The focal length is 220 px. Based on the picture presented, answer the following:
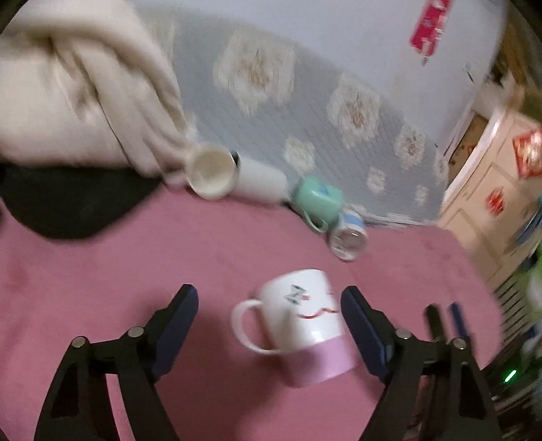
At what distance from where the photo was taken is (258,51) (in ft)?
1.277

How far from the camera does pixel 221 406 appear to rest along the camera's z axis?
5.27 inches

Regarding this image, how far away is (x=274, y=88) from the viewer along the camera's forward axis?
44.2cm

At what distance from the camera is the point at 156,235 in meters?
0.250

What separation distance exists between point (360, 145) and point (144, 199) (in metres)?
0.560

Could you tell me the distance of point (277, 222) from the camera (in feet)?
1.326

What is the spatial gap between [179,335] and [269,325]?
5.33 inches

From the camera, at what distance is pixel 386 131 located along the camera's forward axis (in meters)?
0.581

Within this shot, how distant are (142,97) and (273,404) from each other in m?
0.359

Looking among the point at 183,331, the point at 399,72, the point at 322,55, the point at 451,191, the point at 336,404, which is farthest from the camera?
the point at 451,191

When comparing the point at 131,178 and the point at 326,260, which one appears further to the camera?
the point at 326,260

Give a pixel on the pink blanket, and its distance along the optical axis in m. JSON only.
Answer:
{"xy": [161, 261], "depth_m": 0.225}

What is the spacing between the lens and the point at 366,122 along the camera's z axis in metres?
0.546

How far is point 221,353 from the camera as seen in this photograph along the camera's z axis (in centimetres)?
17.6

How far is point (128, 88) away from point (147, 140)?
0.248 ft

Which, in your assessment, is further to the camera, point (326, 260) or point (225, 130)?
point (225, 130)

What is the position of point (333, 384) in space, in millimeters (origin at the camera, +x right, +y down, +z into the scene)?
(75, 190, 197)

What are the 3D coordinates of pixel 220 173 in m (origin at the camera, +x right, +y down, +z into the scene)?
(-0.083, -0.078, 0.352)

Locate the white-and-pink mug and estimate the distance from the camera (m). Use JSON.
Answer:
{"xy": [301, 323], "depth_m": 0.177}
